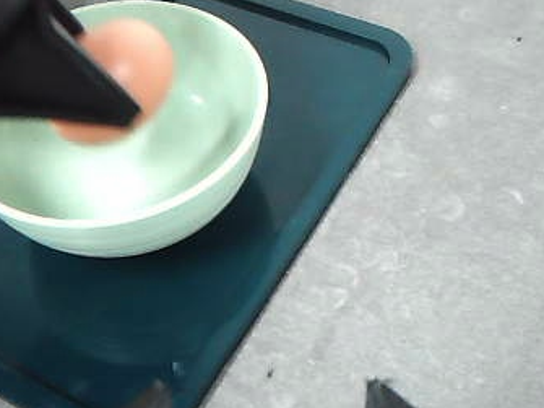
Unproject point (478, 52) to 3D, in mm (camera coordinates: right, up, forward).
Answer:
(113, 83, 407)

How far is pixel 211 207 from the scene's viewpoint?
0.297 metres

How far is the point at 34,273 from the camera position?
0.331 m

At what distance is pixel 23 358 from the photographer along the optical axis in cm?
30.4

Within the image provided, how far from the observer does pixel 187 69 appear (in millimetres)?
352

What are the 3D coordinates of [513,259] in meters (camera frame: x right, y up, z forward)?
(0.107, -0.024, 0.325)

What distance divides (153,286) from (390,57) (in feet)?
0.588

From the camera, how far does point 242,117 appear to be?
32.6cm

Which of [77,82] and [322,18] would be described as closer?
[77,82]

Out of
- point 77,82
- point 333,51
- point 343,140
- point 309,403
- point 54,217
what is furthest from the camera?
point 333,51

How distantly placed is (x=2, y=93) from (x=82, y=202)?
0.088 metres

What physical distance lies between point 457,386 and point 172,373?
11.4cm

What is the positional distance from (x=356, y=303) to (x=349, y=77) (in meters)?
0.136

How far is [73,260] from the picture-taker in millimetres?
334

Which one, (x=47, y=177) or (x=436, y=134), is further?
(x=436, y=134)

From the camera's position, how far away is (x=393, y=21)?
1.400 feet

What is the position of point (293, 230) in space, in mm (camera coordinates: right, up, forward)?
(10, -12, 334)

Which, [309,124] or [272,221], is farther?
[309,124]

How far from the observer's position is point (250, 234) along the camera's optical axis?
337 millimetres

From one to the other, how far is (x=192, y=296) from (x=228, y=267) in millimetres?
21

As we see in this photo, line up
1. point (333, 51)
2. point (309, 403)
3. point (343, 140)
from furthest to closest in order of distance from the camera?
1. point (333, 51)
2. point (343, 140)
3. point (309, 403)

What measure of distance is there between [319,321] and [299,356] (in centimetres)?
1.9

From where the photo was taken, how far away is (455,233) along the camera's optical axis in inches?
13.20
